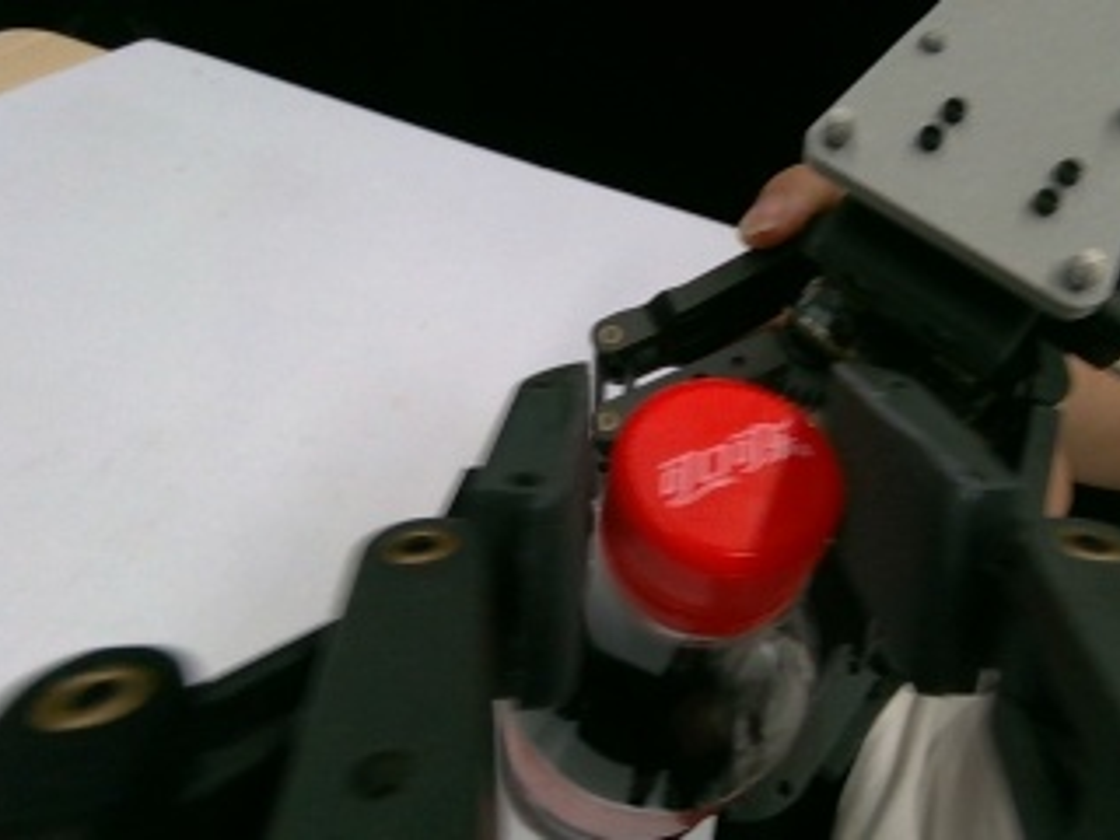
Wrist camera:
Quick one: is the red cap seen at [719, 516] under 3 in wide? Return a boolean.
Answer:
True
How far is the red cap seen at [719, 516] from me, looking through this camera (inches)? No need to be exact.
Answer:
The red cap seen at [719, 516] sits about 4 in away.
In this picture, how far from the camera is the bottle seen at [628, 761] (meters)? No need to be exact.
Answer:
It's about 0.14 m away.
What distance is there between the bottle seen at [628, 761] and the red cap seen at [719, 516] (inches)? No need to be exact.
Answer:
~2 in
